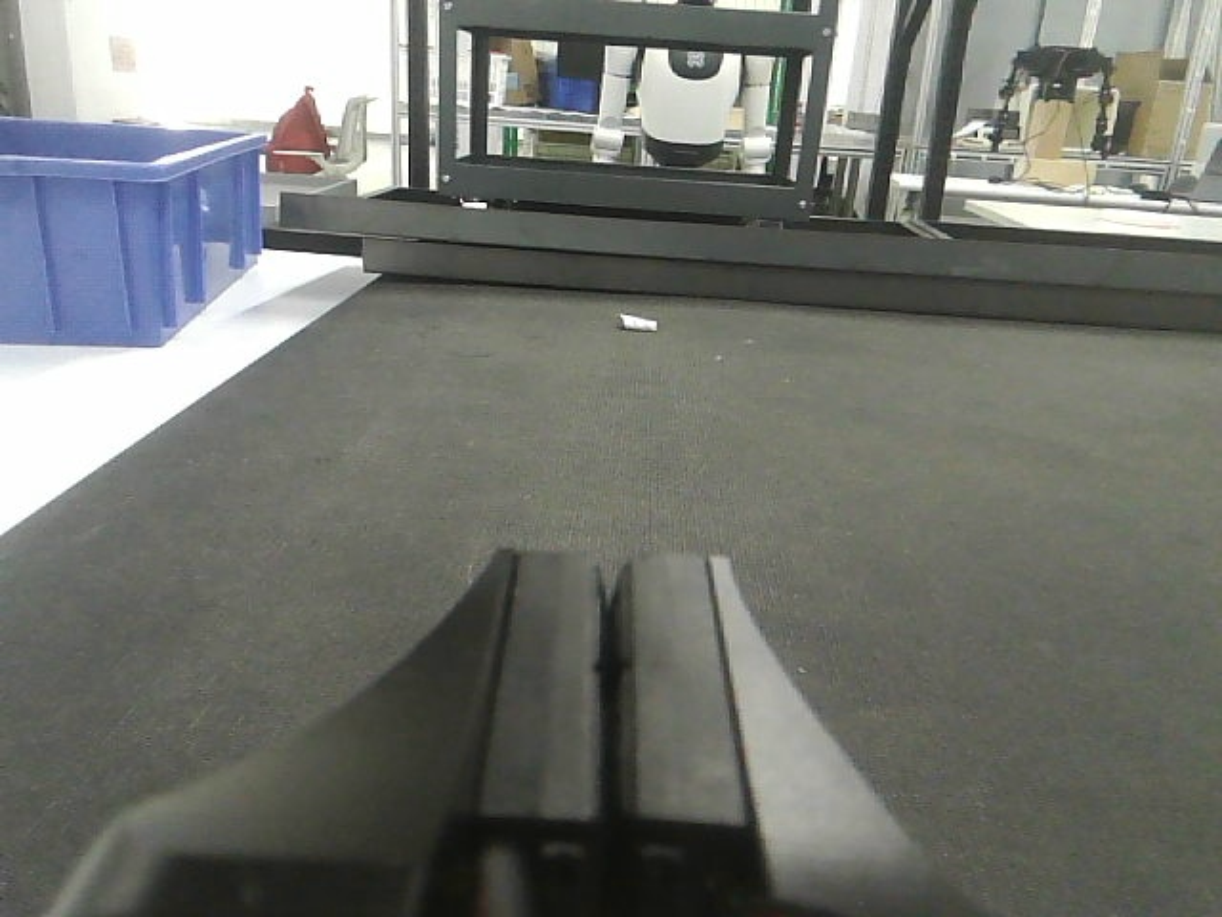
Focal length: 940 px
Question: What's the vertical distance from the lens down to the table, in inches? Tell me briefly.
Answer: It's 8.6 inches up.

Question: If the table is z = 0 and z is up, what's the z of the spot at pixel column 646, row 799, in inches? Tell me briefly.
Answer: Its height is 6.5 inches.

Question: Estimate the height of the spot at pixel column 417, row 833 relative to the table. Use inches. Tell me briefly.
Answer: It's 6.7 inches up.

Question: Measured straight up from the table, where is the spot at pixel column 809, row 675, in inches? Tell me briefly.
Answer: It's 0.0 inches up.

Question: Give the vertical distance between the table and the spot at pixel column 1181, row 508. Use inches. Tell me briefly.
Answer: Its height is 0.0 inches.

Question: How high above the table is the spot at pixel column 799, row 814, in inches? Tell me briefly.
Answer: It's 6.6 inches up.

